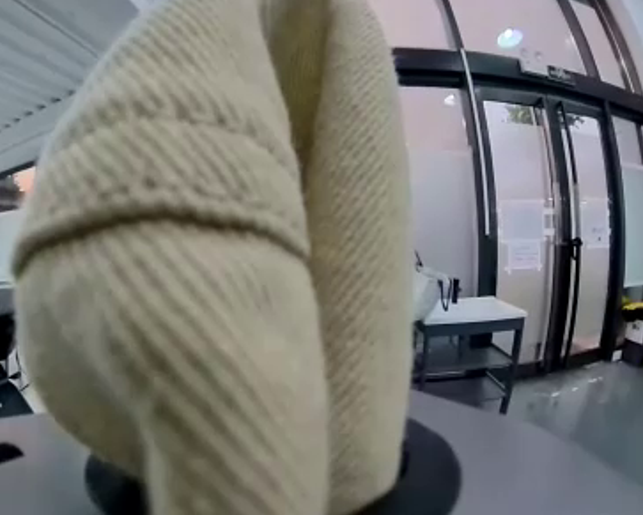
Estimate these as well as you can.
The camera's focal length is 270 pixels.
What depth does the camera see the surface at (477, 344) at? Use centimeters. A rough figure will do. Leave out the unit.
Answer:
187
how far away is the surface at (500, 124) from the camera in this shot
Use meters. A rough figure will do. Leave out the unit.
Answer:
1.83
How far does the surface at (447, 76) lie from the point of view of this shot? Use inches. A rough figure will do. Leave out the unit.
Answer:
71
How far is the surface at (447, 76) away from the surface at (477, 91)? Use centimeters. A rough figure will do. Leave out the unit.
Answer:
27
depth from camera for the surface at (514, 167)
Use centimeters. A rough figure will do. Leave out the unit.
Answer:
186
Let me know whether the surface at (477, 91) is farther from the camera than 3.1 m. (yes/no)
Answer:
No
